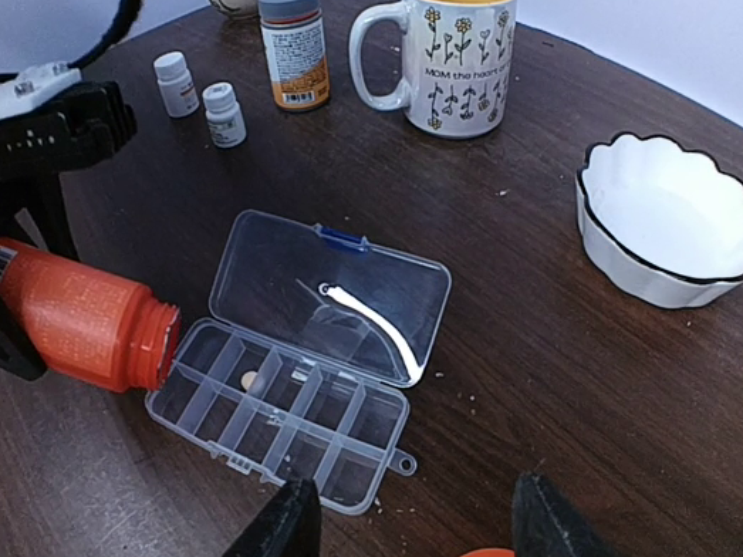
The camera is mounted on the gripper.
To place a caption next to the small white bottle @ (x=175, y=78) outside the gap between the small white bottle @ (x=175, y=78) and the gripper, should it sit to the left or right of the small white bottle @ (x=175, y=78)?
=> left
To guard the flowered mug @ (x=452, y=14) against a sideways collision with the small white bottle @ (x=175, y=78), on which side of the flowered mug @ (x=452, y=14) should a bumper go, right or left?
=> left
Which direction, left or right, would you tug the white scalloped bowl @ (x=674, y=230) to get it farther from the middle of the image?
=> right
